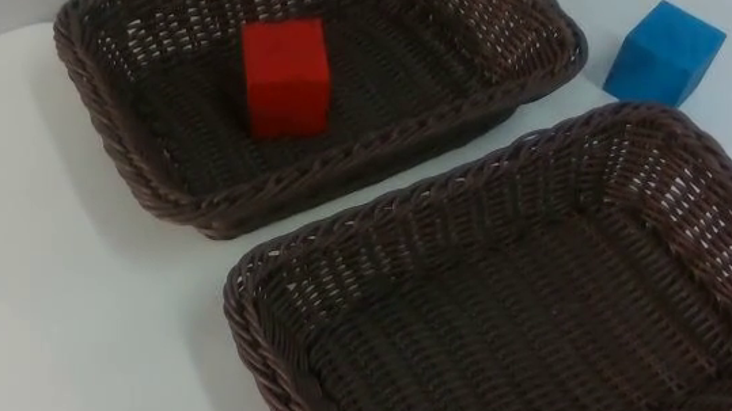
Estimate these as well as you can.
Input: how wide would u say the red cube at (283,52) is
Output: roughly 4.9 cm
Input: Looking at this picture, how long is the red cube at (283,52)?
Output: It comes to about 6.9 cm.
